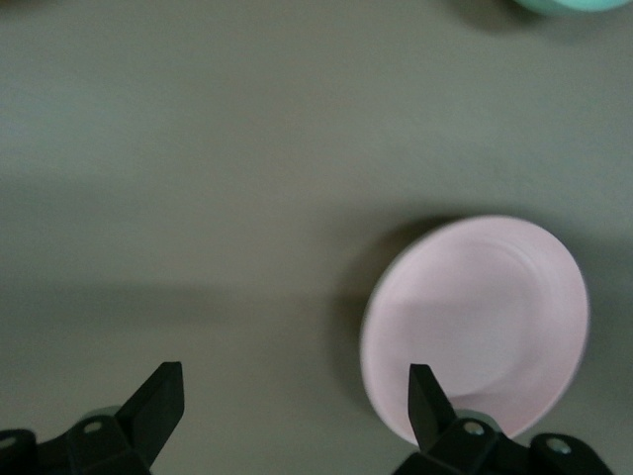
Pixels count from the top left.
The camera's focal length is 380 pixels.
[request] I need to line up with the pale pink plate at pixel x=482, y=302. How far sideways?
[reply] 5.6in to the right or so.
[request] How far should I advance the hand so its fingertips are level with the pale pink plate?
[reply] Close to 5.7in.
